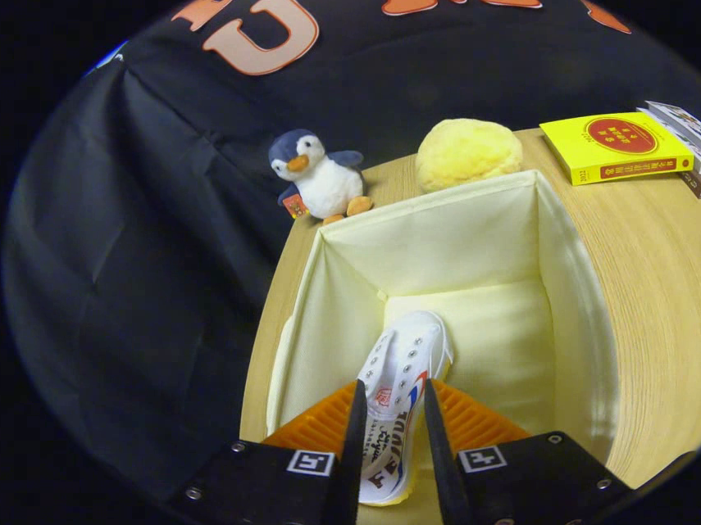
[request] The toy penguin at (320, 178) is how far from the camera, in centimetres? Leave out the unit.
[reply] 44.7
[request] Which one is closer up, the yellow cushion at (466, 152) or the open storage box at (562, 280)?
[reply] open storage box
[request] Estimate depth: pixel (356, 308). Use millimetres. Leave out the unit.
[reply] 262
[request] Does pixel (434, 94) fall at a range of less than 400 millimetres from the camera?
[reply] No.
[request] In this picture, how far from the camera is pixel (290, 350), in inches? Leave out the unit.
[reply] 7.0
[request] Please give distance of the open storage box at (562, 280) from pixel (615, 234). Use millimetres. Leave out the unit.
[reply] 199
